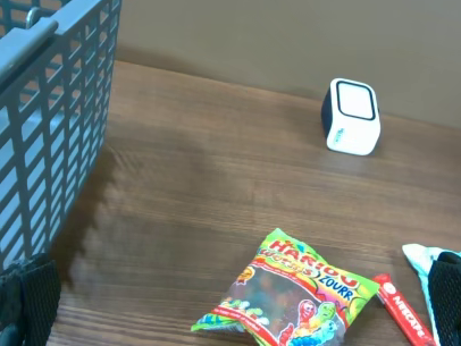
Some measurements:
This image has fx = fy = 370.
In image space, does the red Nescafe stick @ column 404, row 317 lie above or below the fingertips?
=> below
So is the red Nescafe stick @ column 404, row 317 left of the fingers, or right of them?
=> right
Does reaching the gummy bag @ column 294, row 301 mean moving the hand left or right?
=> right
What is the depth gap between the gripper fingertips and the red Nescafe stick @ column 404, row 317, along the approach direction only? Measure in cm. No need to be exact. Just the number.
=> 21
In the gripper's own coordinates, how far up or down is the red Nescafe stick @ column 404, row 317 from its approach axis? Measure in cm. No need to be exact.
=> 29 down
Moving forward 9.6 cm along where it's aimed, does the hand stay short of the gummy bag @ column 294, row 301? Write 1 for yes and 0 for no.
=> 1
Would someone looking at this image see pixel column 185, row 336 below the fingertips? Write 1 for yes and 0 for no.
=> 1
